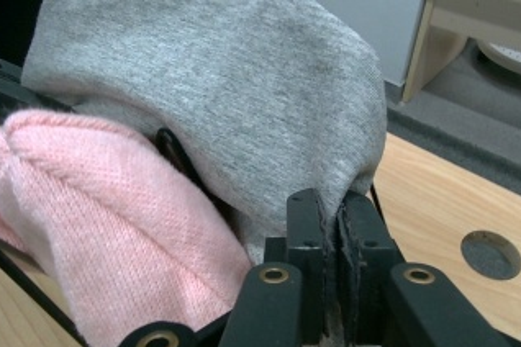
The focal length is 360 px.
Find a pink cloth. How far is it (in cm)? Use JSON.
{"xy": [123, 233], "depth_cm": 10.4}
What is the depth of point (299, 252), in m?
0.079
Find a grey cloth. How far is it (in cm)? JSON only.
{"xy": [249, 74], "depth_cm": 12.6}
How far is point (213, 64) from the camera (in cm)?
12.8
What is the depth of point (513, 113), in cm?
139.3
